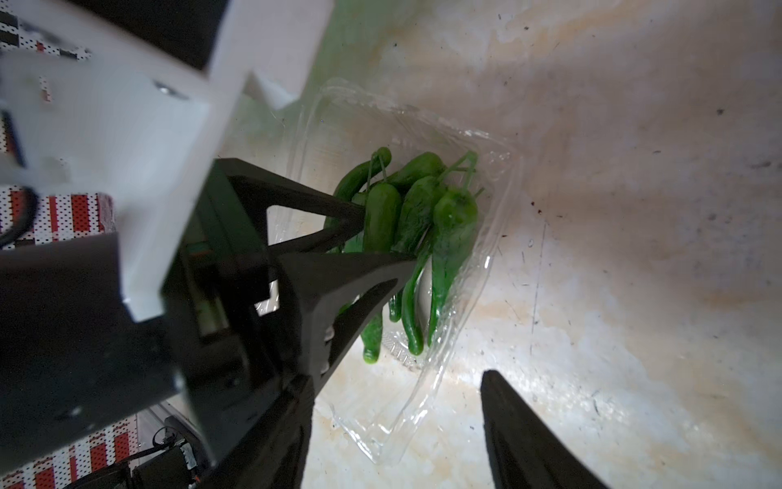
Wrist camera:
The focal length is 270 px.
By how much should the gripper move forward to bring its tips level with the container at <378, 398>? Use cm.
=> ~8.3 centimeters
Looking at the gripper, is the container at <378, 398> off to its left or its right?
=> Left
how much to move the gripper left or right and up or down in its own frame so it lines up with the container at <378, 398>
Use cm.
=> 1.2 centimeters left, 11.8 centimeters down
